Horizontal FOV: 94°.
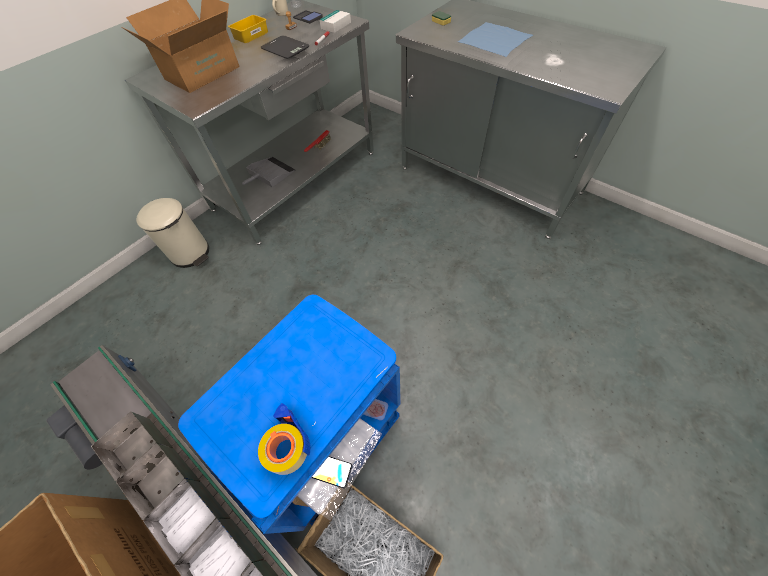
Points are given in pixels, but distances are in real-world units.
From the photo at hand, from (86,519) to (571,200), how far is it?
2.54 metres

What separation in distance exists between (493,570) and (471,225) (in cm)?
180.0

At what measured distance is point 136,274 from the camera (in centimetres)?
226.5

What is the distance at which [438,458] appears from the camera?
1610 millimetres

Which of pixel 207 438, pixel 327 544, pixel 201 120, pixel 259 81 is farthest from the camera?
pixel 259 81

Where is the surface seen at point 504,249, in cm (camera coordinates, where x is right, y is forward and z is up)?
(75.3, 224.2, 24.1)

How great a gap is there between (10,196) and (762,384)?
3700 millimetres

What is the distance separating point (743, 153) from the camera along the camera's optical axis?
6.008ft

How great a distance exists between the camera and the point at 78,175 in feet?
6.13

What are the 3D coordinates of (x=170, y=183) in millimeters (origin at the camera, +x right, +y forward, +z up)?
(-1349, 2268, 660)

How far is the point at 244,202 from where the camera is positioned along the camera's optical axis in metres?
2.29

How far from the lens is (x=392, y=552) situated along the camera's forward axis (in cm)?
138.9

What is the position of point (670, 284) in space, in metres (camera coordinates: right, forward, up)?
(1.637, 2.050, 0.020)

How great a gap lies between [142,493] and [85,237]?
1631 millimetres

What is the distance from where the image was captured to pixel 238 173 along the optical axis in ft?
8.05

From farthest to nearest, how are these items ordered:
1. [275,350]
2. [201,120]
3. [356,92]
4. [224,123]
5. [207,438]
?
[356,92]
[224,123]
[201,120]
[275,350]
[207,438]

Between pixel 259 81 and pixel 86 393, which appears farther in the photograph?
pixel 259 81

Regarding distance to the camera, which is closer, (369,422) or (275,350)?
(275,350)

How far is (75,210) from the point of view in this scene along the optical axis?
1939mm

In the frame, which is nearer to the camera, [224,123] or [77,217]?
[77,217]

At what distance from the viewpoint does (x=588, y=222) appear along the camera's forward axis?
2.33 metres

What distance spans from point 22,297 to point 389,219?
2124mm

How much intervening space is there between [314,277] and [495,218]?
124.8cm
